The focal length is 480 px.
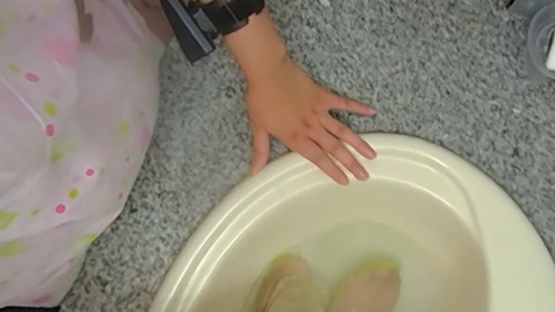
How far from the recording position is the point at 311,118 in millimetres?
546

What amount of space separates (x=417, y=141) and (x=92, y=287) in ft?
1.272

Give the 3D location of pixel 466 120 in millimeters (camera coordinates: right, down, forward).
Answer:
(229, -43, 551)

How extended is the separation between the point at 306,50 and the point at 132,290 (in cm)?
33.2

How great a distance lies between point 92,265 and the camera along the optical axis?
58.5 cm

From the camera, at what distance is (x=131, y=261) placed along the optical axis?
1.907 ft

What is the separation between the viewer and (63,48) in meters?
0.350

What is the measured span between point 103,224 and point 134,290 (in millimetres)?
95

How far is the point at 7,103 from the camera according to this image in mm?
298

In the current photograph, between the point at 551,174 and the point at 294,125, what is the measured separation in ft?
1.002

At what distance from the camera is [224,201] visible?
0.572m

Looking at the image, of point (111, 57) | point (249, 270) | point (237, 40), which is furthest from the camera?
point (249, 270)

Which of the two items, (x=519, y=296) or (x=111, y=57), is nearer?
(x=111, y=57)

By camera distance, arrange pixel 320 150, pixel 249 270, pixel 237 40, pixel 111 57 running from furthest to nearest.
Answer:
pixel 249 270
pixel 320 150
pixel 237 40
pixel 111 57

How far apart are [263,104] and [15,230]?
0.778ft

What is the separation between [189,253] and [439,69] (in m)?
0.360

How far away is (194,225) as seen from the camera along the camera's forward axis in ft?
1.893

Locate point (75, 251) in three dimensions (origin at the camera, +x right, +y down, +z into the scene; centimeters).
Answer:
(-18.5, 8.7, 51.7)

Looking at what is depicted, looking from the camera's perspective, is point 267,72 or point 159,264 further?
point 159,264

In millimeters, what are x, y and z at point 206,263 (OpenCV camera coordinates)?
(-72, 115, 571)

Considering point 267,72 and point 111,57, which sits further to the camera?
point 267,72

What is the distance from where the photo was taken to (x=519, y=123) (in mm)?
540

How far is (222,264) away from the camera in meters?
0.584
